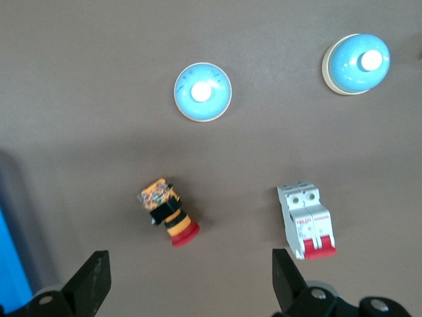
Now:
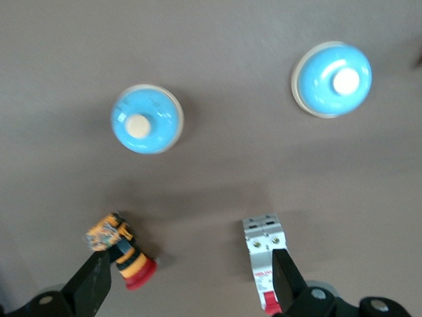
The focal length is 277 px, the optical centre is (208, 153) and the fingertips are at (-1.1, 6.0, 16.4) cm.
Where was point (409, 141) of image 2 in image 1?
[418, 118]
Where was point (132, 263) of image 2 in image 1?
[179, 222]
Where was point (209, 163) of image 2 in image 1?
[250, 133]
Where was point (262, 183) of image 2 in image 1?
[296, 152]
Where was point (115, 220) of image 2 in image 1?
[166, 183]
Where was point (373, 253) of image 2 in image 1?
[391, 220]
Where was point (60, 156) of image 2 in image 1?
[120, 124]
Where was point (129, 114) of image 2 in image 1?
[193, 82]
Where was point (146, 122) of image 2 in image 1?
[208, 89]
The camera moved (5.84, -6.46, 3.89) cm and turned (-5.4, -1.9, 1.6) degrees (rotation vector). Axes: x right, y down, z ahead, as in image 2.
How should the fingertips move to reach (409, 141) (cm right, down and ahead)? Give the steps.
In image 1: (418, 118)
Lens distortion: small
With the camera's turn undone = (418, 118) rotated by (5.4, 1.9, -1.6) degrees = (435, 83)
Disparity in y = 83 − 141 = -58 px
Pixels from centre = 83 − 153 = -70 px
Depth = (focal length × move down − pixels from centre × move ahead) ÷ disparity = (277 × (-6.46) − (-70) × 3.89) ÷ (-58) = (-1789.42 − (-272.3)) ÷ (-58) = -1517.12 ÷ (-58) = 26.2 cm
Right of the camera ≈ 19.2 cm
Down from the camera ≈ -1.2 cm
From the fingertips = (right, down, depth) − fingertips = (19.2, -1.2, 26.2) − (-1.1, 6.0, 16.4) = (20.3, -7.2, 9.8) cm
Between the fingers? no
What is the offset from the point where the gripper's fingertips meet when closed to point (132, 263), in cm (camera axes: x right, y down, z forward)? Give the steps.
In image 1: (179, 222)
Lens distortion: small
With the camera's turn undone = (179, 222) rotated by (5.4, 1.9, -1.6) degrees = (190, 195)
Disparity in y = 195 − 263 = -68 px
Pixels from centre = 195 − 153 = 42 px
Depth = (focal length × move down − pixels from centre × move ahead) ÷ disparity = (277 × (-6.46) − 42 × 3.89) ÷ (-68) = (-1789.42 − 163.38) ÷ (-68) = -1952.8 ÷ (-68) = 28.7 cm
Right of the camera ≈ -8.0 cm
Down from the camera ≈ 11.5 cm
From the fingertips = (right, down, depth) − fingertips = (-8.0, 11.5, 28.7) − (-1.1, 6.0, 16.4) = (-6.9, 5.5, 12.3) cm
Between the fingers? no
